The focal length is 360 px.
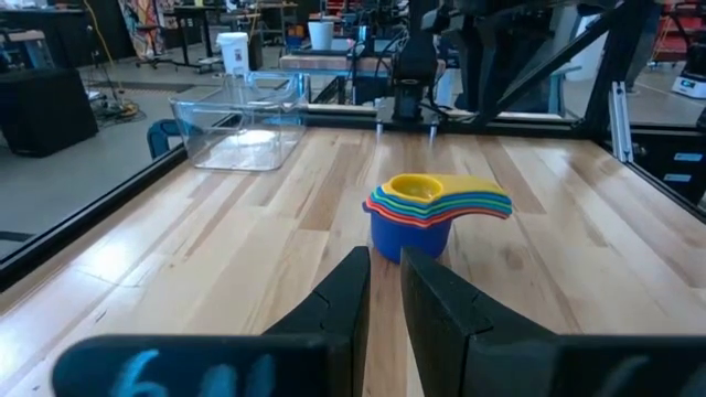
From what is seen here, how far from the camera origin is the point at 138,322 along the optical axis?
0.968 feet

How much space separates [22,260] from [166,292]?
150mm

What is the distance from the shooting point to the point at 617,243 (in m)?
0.403

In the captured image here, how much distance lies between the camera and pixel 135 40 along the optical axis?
4333 mm

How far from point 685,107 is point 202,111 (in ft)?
13.170

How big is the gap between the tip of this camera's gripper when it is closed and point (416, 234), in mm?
234

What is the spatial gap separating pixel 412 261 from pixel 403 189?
282 mm

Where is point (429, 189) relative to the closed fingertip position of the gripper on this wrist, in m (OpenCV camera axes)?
(0.066, -0.032, 0.260)

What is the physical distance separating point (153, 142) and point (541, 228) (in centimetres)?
63.7

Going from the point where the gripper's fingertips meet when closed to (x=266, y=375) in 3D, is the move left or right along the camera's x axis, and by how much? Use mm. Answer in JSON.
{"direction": "left", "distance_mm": 19}

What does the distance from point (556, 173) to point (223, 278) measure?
1.699 feet

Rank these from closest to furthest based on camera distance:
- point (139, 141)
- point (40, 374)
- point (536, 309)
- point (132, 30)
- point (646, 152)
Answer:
1. point (40, 374)
2. point (536, 309)
3. point (646, 152)
4. point (139, 141)
5. point (132, 30)

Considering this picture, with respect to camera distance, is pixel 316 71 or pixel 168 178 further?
pixel 316 71

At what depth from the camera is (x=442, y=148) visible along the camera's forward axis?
662mm

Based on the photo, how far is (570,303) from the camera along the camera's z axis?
319mm

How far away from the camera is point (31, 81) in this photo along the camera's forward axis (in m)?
2.605

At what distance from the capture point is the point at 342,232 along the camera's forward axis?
0.418 metres

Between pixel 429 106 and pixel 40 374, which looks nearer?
pixel 40 374

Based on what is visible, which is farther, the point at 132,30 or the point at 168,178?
the point at 132,30

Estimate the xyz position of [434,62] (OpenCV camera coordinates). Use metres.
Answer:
(0.144, -0.256, 0.653)

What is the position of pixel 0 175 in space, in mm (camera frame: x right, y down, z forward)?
(-2512, -184, 2504)

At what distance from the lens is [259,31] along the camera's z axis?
4.329 metres

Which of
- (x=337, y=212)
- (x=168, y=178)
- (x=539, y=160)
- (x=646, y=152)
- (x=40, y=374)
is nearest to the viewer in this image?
(x=40, y=374)

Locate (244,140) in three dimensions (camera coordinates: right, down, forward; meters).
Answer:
(-0.171, -0.094, 0.547)

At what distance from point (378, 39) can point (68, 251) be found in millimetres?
1716

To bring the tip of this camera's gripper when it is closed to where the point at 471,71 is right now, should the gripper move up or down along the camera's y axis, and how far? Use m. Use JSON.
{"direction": "up", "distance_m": 0.141}

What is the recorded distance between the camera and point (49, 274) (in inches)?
13.64
